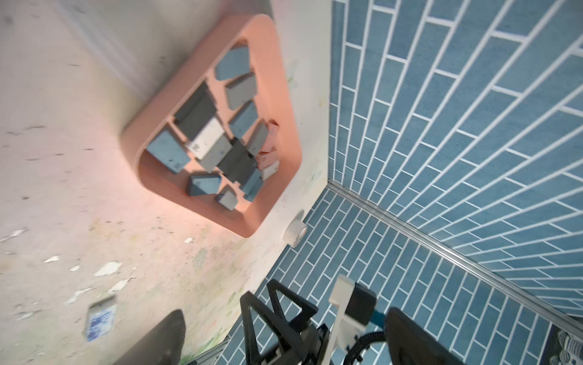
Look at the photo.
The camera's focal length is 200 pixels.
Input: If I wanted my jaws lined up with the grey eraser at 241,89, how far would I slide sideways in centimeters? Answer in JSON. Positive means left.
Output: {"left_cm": 5.1}
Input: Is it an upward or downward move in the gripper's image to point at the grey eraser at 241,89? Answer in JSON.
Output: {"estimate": "up"}
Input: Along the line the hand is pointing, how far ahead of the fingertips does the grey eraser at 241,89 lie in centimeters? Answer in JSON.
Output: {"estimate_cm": 20.6}
